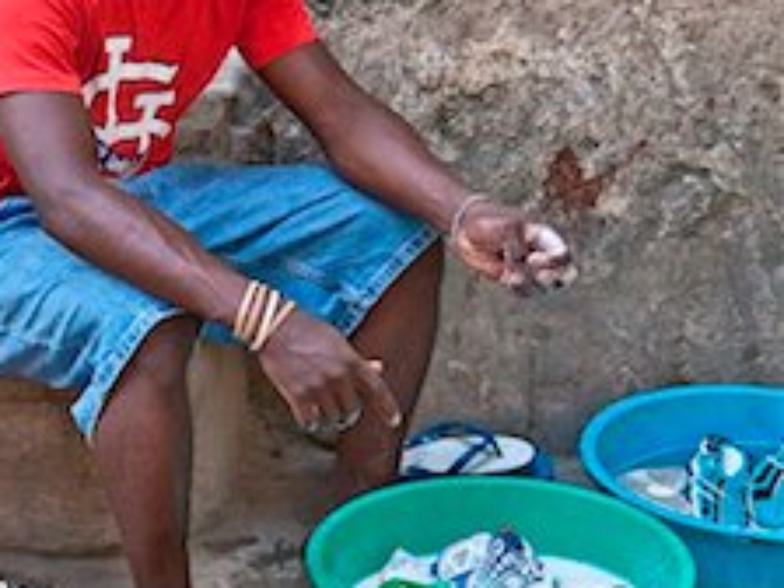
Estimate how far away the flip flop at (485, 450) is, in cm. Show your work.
Edge pixels: (400, 461), (549, 460)
True span across the line of sight ≈ 25.1 cm
Span in pixels = √((549 − 400)² + (461 − 460)²) = 149 px
Focal length ≈ 2040 px
Distance from the camera = focal length × true span / span in pixels = 2040 × 25.1 / 149 = 343.7 cm
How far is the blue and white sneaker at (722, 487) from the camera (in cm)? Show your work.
Edge pixels: (718, 436), (718, 525)
True span across the line of sight ≈ 14.5 cm
Span in pixels = 525 − 436 = 89 px
Distance from the camera = focal length × true span / span in pixels = 2040 × 14.5 / 89 = 332.4 cm
